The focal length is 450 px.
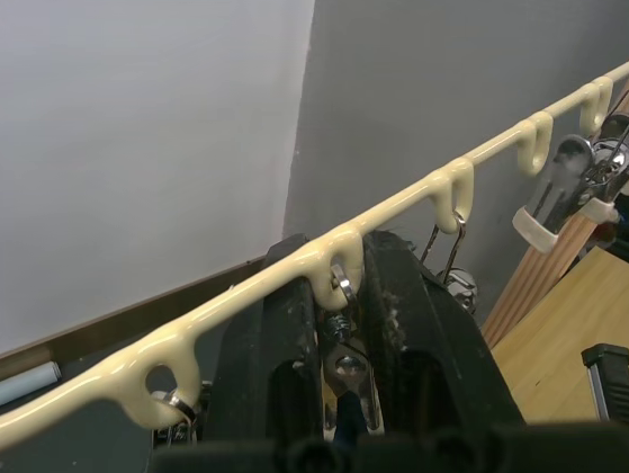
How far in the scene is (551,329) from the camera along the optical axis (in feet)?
1.441

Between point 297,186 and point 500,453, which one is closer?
point 500,453

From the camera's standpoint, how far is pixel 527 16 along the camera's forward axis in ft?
1.809

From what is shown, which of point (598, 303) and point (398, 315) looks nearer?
point (398, 315)

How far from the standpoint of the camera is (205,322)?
71 millimetres

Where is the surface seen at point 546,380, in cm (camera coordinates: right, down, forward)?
(20.2, 12.5, 38.8)

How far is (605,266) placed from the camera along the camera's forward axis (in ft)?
1.768

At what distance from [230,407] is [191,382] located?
0.035 feet

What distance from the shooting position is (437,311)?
0.229 ft

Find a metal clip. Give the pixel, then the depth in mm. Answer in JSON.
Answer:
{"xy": [341, 374], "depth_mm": 80}

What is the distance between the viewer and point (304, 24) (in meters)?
0.874

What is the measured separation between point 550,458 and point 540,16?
2.030 ft

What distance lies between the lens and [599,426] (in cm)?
5.3

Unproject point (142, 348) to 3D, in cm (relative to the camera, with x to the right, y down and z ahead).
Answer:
(-2.8, 1.8, 7.0)

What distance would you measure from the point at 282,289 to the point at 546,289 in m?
0.492

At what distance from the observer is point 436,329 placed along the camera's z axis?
0.066m

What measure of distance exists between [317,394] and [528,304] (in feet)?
1.590
